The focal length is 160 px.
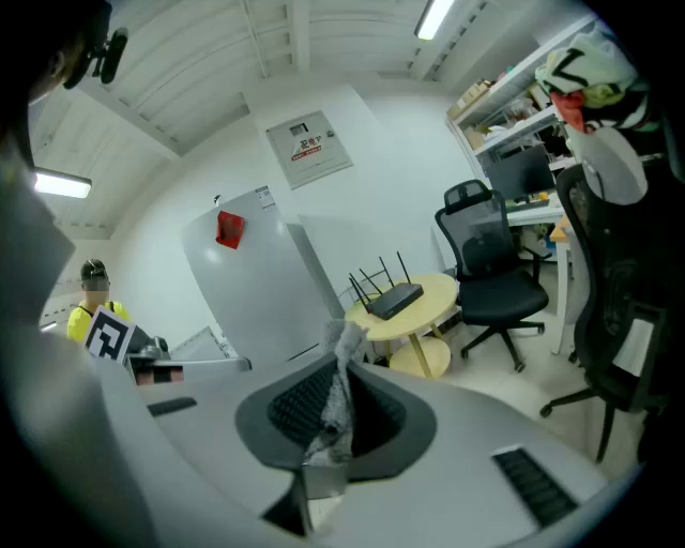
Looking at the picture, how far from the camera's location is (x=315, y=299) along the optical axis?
0.80 meters

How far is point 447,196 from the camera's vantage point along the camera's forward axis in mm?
983

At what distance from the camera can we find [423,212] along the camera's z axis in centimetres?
119.1

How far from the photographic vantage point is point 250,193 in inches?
27.69

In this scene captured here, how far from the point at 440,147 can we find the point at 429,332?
75.80 inches

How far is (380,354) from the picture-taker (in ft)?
3.70

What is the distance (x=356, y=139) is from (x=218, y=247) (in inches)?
49.28

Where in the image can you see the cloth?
(334, 402)

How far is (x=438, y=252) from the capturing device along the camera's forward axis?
1229 mm

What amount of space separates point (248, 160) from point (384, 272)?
1355mm

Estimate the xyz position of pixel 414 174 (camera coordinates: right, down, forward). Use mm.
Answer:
(614, -811, 1165)

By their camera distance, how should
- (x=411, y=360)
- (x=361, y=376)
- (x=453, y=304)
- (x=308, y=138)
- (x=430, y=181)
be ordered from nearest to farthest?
1. (x=361, y=376)
2. (x=453, y=304)
3. (x=411, y=360)
4. (x=308, y=138)
5. (x=430, y=181)

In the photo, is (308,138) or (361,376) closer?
(361,376)

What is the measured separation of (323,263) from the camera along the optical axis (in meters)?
1.12

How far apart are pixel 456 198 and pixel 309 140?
1172mm

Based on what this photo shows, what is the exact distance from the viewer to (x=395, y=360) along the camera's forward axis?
98.0 cm

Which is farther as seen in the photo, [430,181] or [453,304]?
[430,181]

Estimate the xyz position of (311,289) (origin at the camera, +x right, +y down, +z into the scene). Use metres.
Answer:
(-0.147, 0.089, 0.800)
